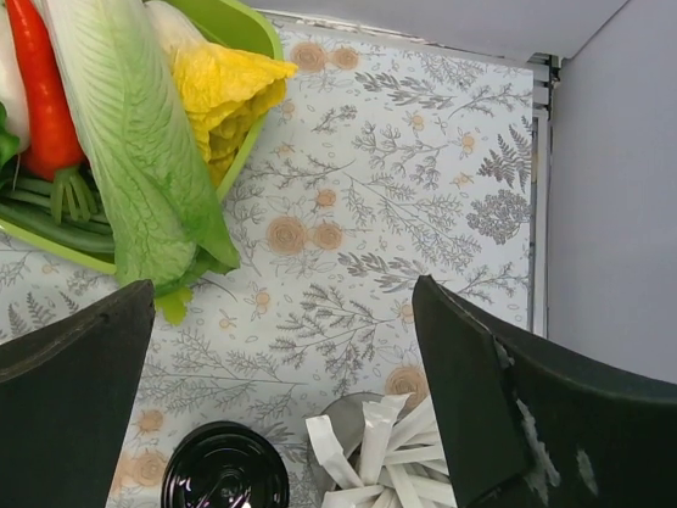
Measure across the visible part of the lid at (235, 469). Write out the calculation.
Actual size ≈ 8.3 cm
Opposite edges: (167, 469), (284, 469)
Size in pixels = 284 − 167 = 117 px
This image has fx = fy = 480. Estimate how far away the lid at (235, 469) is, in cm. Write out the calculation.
Distance = focal length × actual size / size in pixels = 480 × 8.3 / 117 = 34.1 cm
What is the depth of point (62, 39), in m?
0.341
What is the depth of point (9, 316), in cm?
44.0
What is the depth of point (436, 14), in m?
0.511
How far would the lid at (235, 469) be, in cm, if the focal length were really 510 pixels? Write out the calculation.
Distance = focal length × actual size / size in pixels = 510 × 8.3 / 117 = 36.2 cm
